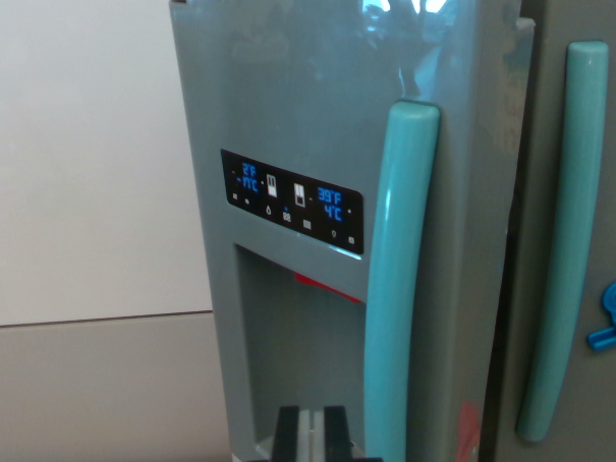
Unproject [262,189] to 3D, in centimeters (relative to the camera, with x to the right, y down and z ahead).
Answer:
(-2.1, -1.9, 28.5)

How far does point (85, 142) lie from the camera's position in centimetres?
60.8

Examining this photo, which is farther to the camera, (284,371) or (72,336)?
(72,336)

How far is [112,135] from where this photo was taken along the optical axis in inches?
23.93

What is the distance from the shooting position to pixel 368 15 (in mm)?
209

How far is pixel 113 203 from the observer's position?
637 millimetres

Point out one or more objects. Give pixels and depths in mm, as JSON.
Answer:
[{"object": "display panel", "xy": [293, 201], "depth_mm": 273}, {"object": "grey fridge door", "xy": [291, 109], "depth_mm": 252}, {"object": "wall", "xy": [86, 139], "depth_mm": 607}]

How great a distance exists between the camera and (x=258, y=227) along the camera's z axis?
0.299 meters

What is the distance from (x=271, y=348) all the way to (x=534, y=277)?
15.5 centimetres

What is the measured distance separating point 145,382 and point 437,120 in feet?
2.012

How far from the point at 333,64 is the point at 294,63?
2.1cm

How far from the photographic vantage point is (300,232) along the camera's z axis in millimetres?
278

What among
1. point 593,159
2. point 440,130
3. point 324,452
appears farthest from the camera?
point 593,159

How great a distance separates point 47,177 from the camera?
2.029 feet

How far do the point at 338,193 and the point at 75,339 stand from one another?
53.6cm

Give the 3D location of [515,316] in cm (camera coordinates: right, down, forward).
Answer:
(12.0, 5.0, 35.9)

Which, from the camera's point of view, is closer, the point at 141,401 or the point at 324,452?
the point at 324,452

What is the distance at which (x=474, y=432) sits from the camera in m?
0.296
